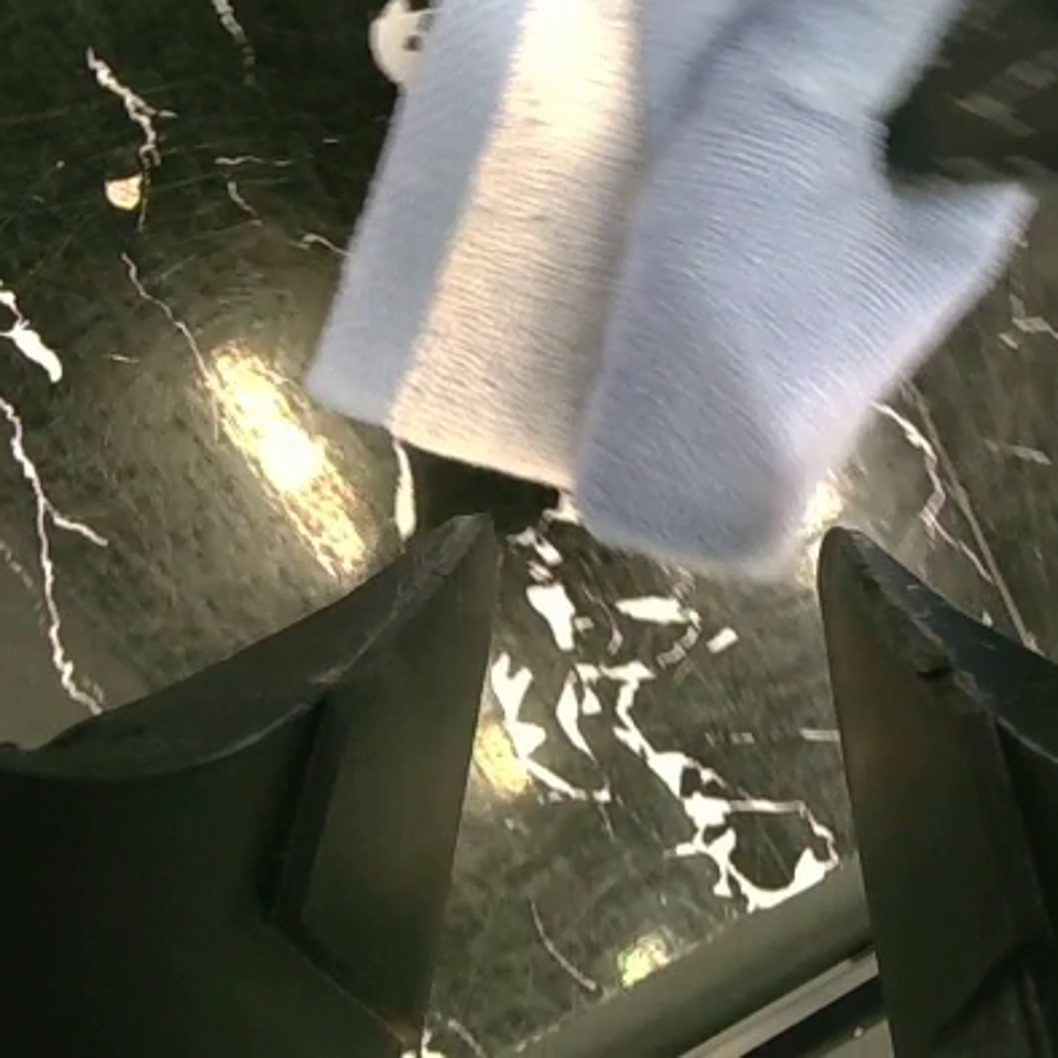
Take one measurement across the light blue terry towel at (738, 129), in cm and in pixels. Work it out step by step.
Real size ≈ 10.3 cm
Edge pixels: (431, 35), (1024, 217)
Size in the image = √((1024 − 431)² + (217 − 35)²) = 620 px
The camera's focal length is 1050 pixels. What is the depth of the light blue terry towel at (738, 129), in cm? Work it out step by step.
Depth = focal length × real size / size in the image = 1050 × 10.3 / 620 = 17.4 cm
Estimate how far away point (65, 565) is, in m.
0.194
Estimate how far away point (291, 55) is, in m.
0.182
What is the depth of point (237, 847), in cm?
6.4
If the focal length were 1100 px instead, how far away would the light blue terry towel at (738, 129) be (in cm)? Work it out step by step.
Depth = focal length × real size / size in the image = 1100 × 10.3 / 620 = 18.3 cm
